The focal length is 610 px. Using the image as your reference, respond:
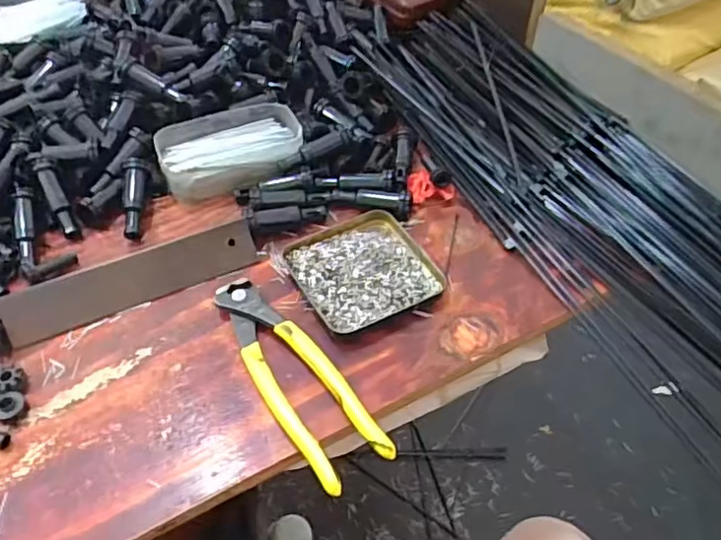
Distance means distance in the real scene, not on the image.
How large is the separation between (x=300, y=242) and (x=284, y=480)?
712 millimetres

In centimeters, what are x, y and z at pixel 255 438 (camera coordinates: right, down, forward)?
(-6.5, 10.5, 38.0)

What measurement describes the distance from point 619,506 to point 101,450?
3.300 ft

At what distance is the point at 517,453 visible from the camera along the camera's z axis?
1.114 m

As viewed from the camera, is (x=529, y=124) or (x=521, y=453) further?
(x=521, y=453)

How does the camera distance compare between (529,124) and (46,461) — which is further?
(529,124)

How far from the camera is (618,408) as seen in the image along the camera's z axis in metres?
1.090

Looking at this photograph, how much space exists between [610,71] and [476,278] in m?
0.239

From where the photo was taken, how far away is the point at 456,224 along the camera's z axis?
1.631ft

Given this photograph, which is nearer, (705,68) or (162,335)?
(162,335)

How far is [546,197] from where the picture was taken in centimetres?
50.0

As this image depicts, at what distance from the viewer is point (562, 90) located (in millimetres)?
556

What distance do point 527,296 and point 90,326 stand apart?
1.025 feet

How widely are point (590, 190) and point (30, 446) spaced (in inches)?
17.31

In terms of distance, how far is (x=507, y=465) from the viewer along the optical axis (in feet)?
3.626

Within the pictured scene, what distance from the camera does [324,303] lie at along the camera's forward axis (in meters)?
0.434

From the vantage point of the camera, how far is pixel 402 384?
0.399 meters

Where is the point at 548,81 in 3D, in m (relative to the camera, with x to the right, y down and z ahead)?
(0.174, -0.175, 0.565)

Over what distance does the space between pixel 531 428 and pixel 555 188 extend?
0.756 m

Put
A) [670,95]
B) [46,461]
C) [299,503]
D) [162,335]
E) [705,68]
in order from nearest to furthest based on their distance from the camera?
[46,461], [162,335], [670,95], [299,503], [705,68]

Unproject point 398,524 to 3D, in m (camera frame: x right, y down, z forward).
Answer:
(0.066, 0.435, 1.042)

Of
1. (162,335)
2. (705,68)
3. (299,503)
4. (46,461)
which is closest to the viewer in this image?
(46,461)

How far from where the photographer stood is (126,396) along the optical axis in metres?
0.390
